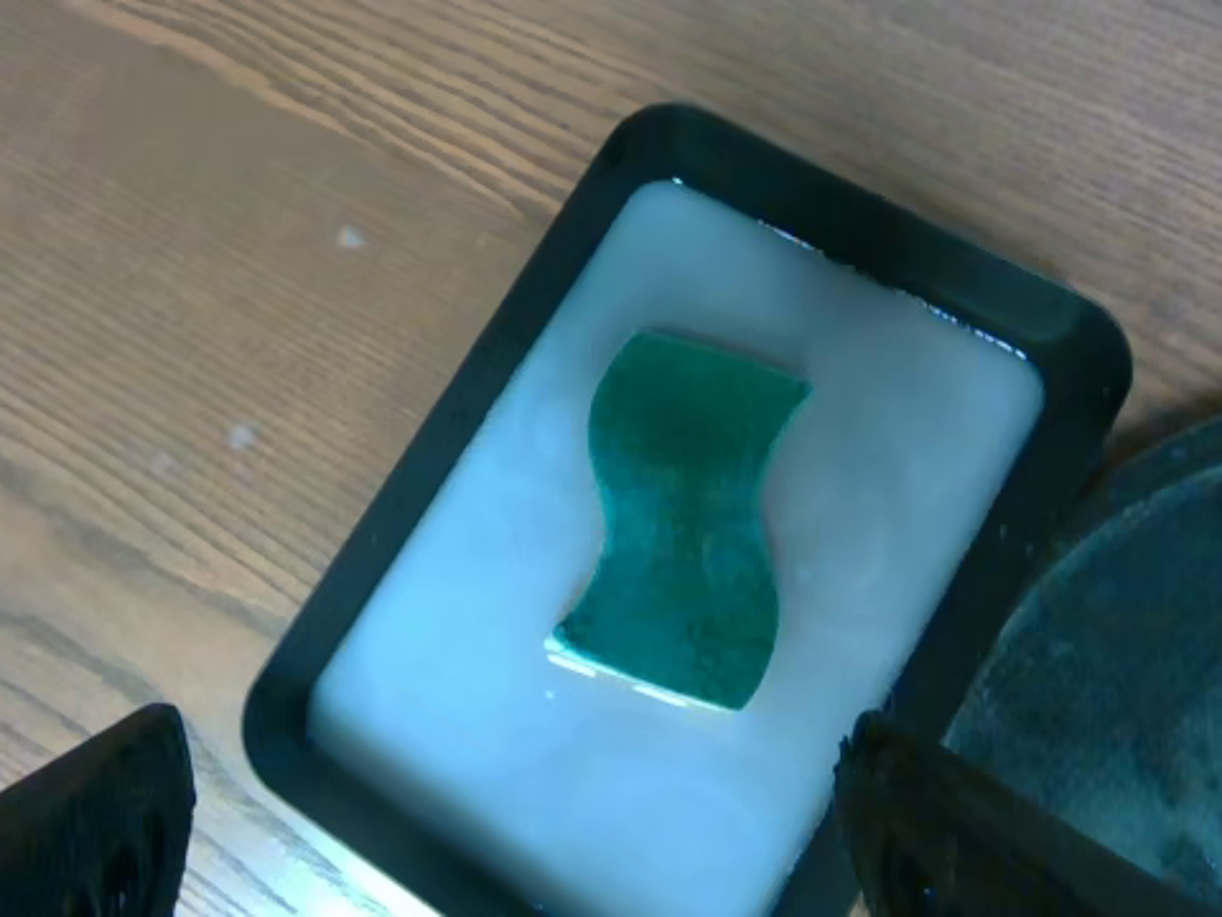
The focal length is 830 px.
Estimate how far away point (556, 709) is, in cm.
28.7
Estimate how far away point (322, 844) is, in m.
0.29
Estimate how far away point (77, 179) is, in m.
0.35
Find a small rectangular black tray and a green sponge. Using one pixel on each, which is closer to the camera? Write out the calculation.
Small rectangular black tray: at (681, 143), depth ≈ 29.7 cm
Green sponge: at (670, 622), depth ≈ 26.2 cm
Depths: 26.2 < 29.7
Answer: green sponge
